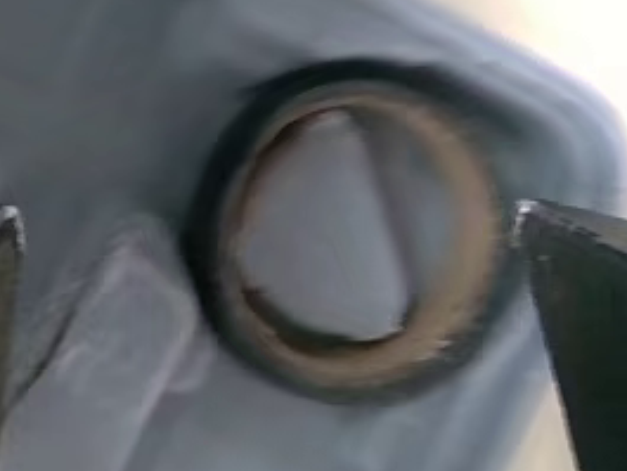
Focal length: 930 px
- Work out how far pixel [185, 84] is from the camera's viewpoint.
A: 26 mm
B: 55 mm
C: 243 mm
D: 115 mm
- D: 115 mm
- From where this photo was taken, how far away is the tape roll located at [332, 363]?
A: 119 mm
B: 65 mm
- A: 119 mm
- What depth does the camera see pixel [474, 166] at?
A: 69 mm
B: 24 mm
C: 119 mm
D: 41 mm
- C: 119 mm
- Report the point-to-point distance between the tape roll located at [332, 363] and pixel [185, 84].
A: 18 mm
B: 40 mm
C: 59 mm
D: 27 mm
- B: 40 mm
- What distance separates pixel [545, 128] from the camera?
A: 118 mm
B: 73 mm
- A: 118 mm
